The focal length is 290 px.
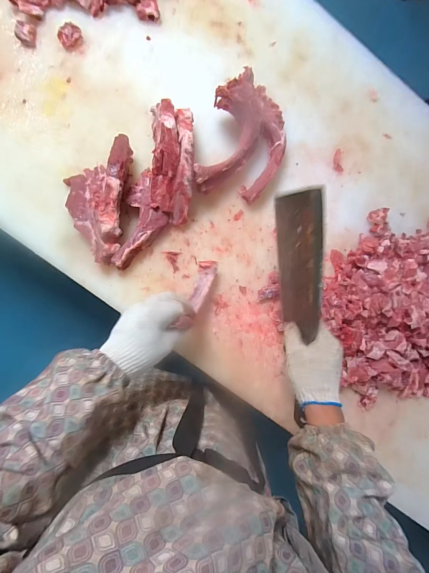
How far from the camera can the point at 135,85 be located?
567 millimetres

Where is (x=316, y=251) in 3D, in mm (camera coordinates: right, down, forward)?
(140, -48, 391)

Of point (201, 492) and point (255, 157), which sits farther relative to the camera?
point (255, 157)

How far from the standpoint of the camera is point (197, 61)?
596 millimetres

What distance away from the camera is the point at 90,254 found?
0.547 meters

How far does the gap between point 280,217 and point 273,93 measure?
12.68 inches

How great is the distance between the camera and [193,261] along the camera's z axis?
58.9cm

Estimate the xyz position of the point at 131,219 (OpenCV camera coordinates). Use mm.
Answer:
(-164, -132, 565)

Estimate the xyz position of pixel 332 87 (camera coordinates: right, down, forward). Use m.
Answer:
(0.265, -0.445, 0.639)

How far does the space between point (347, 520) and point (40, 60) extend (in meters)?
0.875

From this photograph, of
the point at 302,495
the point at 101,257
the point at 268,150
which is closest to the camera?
the point at 302,495

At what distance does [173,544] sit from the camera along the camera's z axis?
0.729ft

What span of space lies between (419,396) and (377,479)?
391 mm

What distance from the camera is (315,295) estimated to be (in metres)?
0.406

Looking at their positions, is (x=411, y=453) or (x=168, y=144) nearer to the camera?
(x=168, y=144)

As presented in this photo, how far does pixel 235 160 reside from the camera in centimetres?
55.7

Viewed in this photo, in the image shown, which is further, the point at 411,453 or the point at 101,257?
the point at 411,453

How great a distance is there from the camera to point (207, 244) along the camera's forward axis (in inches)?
23.39

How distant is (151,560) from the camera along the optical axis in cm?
20.9

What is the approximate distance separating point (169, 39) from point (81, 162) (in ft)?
1.018

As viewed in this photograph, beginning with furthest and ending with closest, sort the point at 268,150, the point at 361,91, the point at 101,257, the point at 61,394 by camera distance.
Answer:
the point at 361,91 > the point at 268,150 > the point at 101,257 > the point at 61,394

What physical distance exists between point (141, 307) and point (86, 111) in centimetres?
42.4

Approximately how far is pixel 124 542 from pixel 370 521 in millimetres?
287
